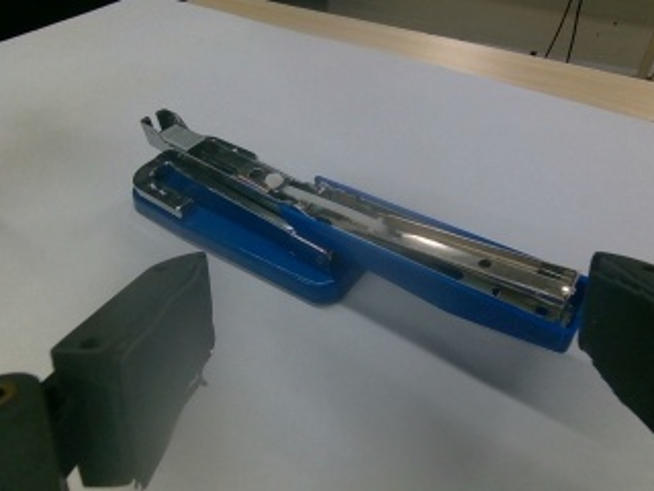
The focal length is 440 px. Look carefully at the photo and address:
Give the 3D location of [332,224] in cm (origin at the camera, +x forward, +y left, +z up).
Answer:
(16.9, -0.2, 0.8)

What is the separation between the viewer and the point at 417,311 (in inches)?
6.80

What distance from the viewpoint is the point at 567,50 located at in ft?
3.808

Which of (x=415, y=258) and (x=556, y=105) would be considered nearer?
(x=415, y=258)

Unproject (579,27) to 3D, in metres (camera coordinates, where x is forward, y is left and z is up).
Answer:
(1.149, -0.681, 0.588)

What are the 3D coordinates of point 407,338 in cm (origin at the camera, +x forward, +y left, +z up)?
(16.5, -3.1, -3.5)

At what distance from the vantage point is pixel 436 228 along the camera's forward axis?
15.5cm

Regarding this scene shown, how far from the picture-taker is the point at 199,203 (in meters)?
0.216

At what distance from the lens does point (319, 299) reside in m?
0.178

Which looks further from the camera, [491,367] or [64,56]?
[64,56]

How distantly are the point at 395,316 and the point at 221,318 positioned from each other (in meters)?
0.070

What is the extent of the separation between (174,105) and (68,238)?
131 mm

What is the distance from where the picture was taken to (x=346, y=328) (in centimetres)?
17.2

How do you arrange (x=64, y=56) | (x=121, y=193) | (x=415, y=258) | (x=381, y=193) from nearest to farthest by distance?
(x=415, y=258) < (x=381, y=193) < (x=121, y=193) < (x=64, y=56)

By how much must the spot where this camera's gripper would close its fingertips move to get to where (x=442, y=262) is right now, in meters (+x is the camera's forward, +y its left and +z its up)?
(0.034, -0.022, 0.003)

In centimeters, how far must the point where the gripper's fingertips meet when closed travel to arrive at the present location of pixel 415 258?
4.2

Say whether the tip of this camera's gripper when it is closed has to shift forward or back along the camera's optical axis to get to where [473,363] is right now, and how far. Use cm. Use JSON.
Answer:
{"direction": "forward", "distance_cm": 4.3}

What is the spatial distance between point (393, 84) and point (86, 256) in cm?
21.8

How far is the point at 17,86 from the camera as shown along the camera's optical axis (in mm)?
364

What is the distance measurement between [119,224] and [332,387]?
144mm

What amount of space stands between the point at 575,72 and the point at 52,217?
1.238ft

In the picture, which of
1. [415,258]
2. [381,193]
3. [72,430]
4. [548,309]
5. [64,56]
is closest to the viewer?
[72,430]

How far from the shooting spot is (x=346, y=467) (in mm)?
136

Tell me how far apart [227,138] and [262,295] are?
0.131 m

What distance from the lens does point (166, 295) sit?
7.8cm

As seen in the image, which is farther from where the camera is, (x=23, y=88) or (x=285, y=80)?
(x=23, y=88)

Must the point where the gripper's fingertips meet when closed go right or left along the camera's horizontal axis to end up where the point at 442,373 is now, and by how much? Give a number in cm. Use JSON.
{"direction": "right", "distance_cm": 2.5}
